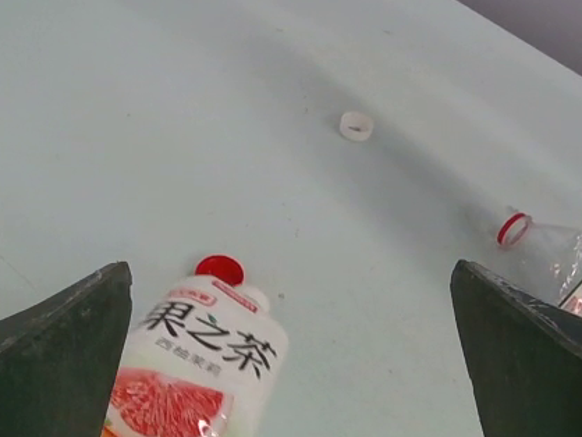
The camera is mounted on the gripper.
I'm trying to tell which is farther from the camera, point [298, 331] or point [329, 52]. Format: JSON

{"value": "point [329, 52]"}

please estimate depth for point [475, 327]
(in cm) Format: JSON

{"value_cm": 13.2}

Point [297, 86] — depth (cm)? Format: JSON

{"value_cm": 53.8}

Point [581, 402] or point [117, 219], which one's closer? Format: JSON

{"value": "point [581, 402]"}

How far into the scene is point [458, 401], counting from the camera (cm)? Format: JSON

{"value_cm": 33.9}

